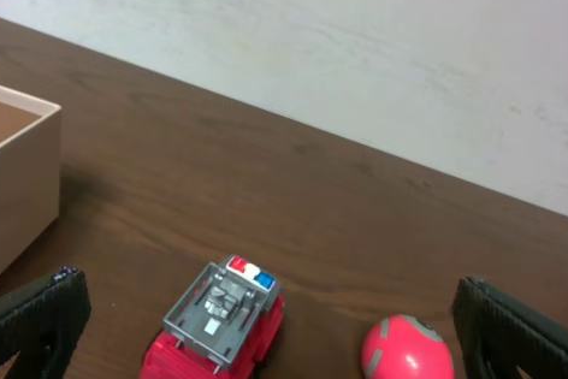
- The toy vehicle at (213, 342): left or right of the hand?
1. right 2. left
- 2
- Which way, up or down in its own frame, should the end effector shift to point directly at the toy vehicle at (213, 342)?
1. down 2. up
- 1
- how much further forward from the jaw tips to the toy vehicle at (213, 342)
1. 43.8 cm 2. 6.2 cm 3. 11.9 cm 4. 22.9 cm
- 2
